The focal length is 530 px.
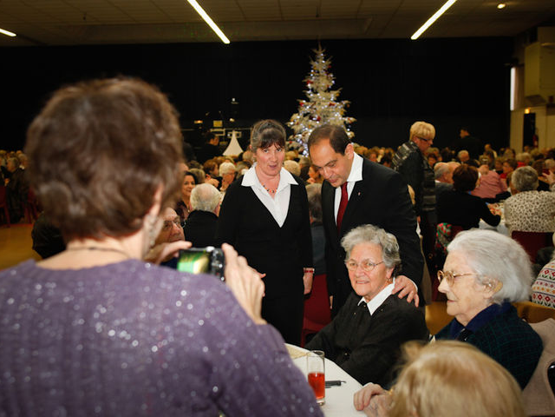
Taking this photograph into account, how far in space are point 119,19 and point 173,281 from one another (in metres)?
14.5

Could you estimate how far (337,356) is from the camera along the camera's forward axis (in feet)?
8.22

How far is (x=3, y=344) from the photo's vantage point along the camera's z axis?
0.78m

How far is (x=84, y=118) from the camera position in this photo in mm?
789

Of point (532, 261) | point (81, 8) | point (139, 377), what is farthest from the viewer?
point (81, 8)

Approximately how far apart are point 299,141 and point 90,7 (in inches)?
227

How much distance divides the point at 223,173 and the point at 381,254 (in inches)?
164

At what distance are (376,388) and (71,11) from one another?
1323 centimetres

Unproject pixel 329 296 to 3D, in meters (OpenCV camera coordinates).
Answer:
(0.32, 0.54, 3.27)

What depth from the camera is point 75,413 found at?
758mm

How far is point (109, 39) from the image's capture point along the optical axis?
1600cm

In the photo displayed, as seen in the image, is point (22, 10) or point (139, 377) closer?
point (139, 377)

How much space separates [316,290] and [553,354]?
1.92 metres

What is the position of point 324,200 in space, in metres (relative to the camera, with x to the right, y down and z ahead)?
(0.28, -0.05, 3.14)

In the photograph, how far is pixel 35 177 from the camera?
0.81m

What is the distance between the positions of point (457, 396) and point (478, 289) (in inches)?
35.7

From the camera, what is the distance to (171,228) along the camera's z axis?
303 centimetres

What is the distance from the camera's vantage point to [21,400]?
2.55ft

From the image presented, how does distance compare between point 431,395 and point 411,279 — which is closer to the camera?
point 431,395

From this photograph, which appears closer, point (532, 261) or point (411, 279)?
point (411, 279)

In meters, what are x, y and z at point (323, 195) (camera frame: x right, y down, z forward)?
(0.28, -0.07, 3.17)

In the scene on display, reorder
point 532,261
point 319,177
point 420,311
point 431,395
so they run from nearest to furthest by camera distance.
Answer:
point 431,395 < point 420,311 < point 532,261 < point 319,177

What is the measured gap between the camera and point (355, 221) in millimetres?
2884
